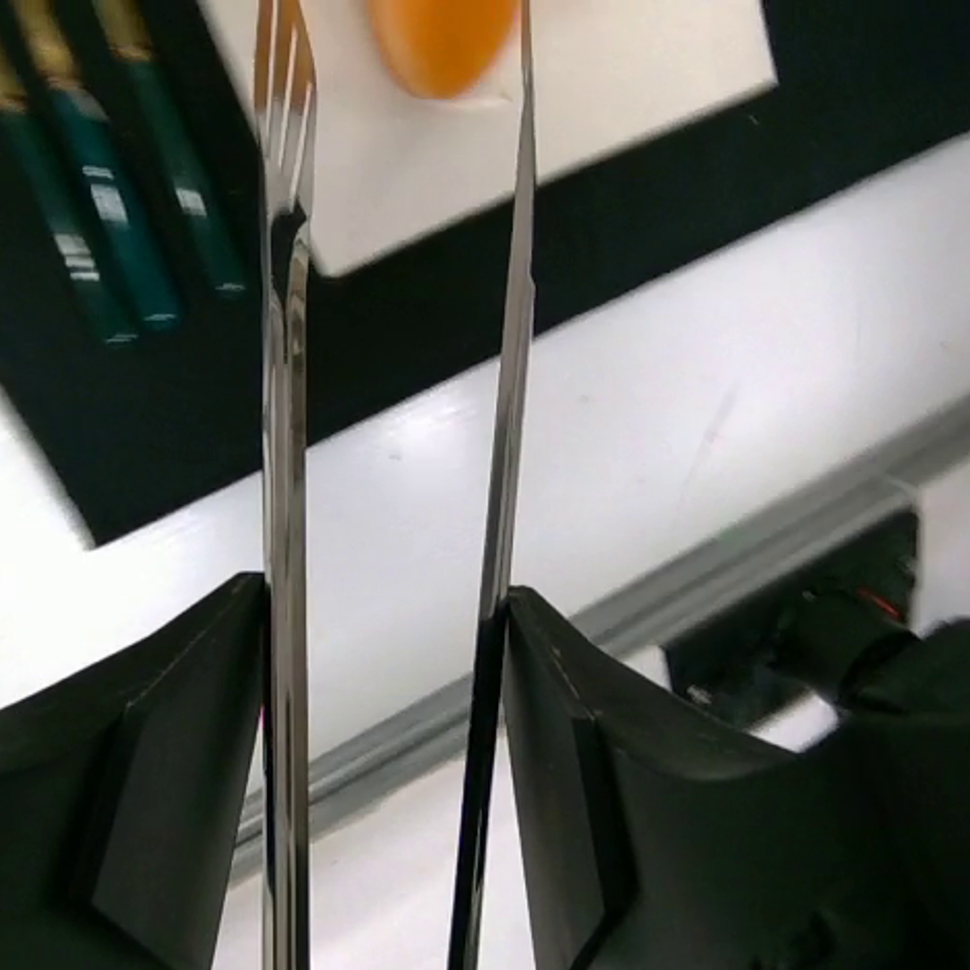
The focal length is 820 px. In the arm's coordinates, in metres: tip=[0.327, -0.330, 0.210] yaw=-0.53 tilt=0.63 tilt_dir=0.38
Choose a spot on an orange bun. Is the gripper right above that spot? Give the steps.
Orange bun: at (439, 42)
Where the gripper would land: (198, 372)
Offset right in the image ≈ 0.075 m
Offset up in the image ≈ 0.108 m
Image right, in the arm's axes = (cos(yaw), sin(yaw)) = (cos(-0.53), sin(-0.53)) = (0.863, -0.506)
Image up, in the arm's axes = (-sin(yaw), cos(yaw)) = (0.506, 0.863)
Move = offset right × image right + offset up × image up = 0.075 × (0.863, -0.506) + 0.108 × (0.506, 0.863) = (0.119, 0.055) m
Target = tip + move = (0.327, -0.330) + (0.119, 0.055) = (0.446, -0.275) m
Length of the move = √(0.119² + 0.055²) = 0.131 m
Lined up (within 0.02 m)? 0.131 ≥ 0.02, so no
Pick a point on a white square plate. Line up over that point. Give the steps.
White square plate: at (631, 71)
Where the gripper would land: (198, 372)
Offset right in the image ≈ 0.174 m
Offset up in the image ≈ 0.108 m
Image right, in the arm's axes = (cos(yaw), sin(yaw)) = (cos(-0.53), sin(-0.53)) = (0.863, -0.506)
Image up, in the arm's axes = (-sin(yaw), cos(yaw)) = (0.506, 0.863)
Move = offset right × image right + offset up × image up = 0.174 × (0.863, -0.506) + 0.108 × (0.506, 0.863) = (0.205, 0.005) m
Target = tip + move = (0.327, -0.330) + (0.205, 0.005) = (0.532, -0.325) m
Length of the move = √(0.205² + 0.005²) = 0.205 m
Lined up before moving (within 0.02 m)? 0.205 ≥ 0.02, so no
